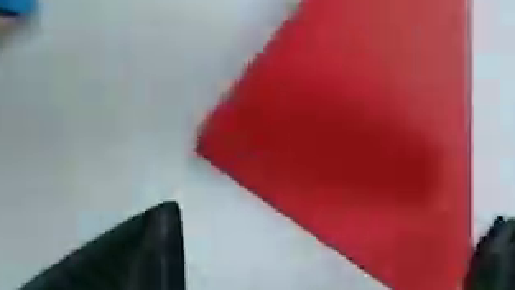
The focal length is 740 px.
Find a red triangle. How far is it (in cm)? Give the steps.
Pixel: (375, 89)
Edges: (235, 80), (469, 79)
Apparent size = sqrt((469 - 235)^2 + (80 - 79)^2) = 234 px
Actual size ≈ 4.3 cm
Depth = focal length * actual size / apparent size = 740 * 4.3 / 234 = 13.6 cm
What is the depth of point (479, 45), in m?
0.135
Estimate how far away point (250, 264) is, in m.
0.155
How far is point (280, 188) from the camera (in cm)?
14.6
